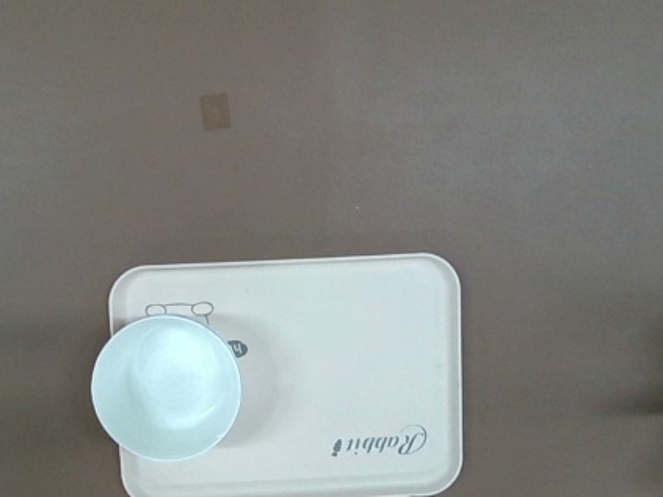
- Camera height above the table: 53.3 cm
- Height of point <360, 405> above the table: 0.0 cm
